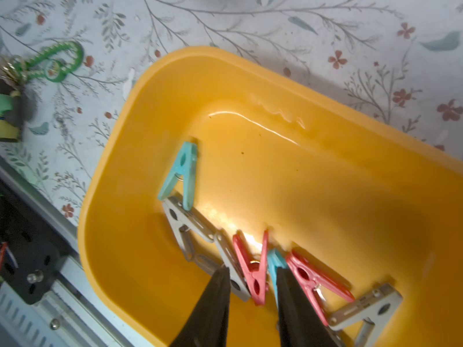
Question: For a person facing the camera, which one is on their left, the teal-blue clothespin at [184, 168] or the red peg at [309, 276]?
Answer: The red peg.

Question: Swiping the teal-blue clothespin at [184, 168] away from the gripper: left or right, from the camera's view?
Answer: Left.

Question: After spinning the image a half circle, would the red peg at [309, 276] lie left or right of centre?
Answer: Left.

